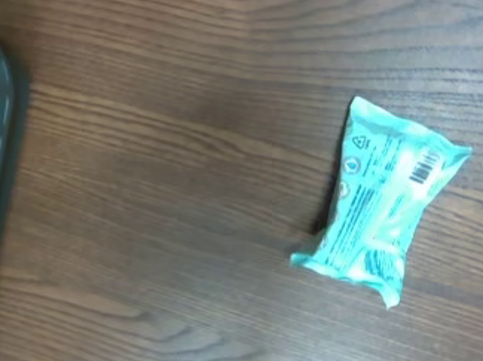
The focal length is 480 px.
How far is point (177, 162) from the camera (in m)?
0.381
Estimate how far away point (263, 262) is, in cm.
37.7
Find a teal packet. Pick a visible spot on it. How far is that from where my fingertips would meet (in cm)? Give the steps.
Where the fingertips would meet: pixel (221, 342), depth ≈ 9.5 cm
Teal packet: pixel (400, 161), depth ≈ 32.6 cm
Forward = object depth − fingertip depth = 32.6 − 9.5 = 23.1 cm
Right of the fingertips ≈ 11.8 cm
Down from the fingertips ≈ -4.1 cm
Straight-line distance = √(forward² + right² + down²) = √(23.1² + 11.8² + (-4.1)²) = 26.3 cm
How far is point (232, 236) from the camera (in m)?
0.380
